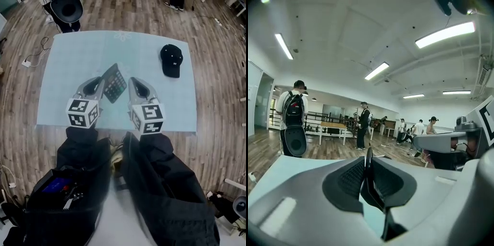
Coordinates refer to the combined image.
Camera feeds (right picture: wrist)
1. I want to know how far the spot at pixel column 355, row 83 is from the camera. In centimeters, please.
Looks like 361.1 centimeters.
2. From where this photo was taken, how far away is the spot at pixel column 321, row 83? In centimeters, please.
Around 273.5 centimeters.
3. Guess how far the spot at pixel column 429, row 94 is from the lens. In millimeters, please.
Around 3573 millimeters.
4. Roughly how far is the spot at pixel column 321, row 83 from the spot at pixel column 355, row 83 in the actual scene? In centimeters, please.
Best guess: 175.5 centimeters.
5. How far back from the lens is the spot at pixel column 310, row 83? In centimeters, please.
245.7 centimeters, roughly.
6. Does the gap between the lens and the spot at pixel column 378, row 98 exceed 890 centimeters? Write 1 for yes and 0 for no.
0
